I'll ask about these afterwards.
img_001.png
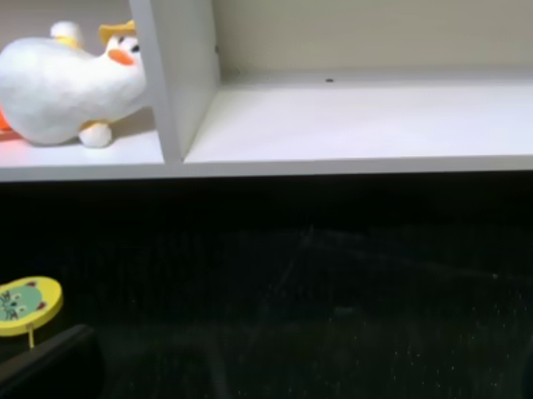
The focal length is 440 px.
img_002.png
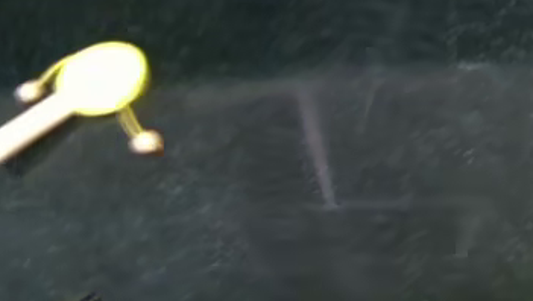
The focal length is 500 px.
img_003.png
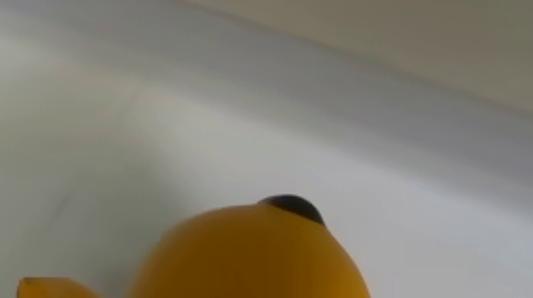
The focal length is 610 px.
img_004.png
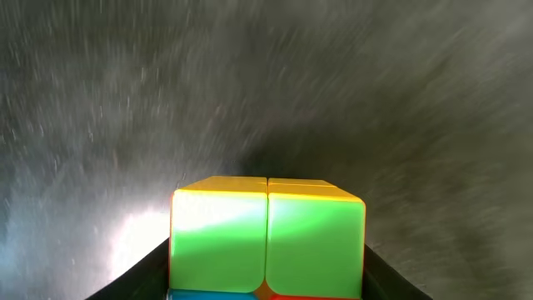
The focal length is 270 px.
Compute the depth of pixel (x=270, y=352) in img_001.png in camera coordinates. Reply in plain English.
About 10.9 inches.
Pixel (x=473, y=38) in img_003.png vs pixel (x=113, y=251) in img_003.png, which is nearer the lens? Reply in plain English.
Pixel (x=113, y=251) in img_003.png, by the look of it.
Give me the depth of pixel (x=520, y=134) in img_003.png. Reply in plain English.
Around 11.7 inches.
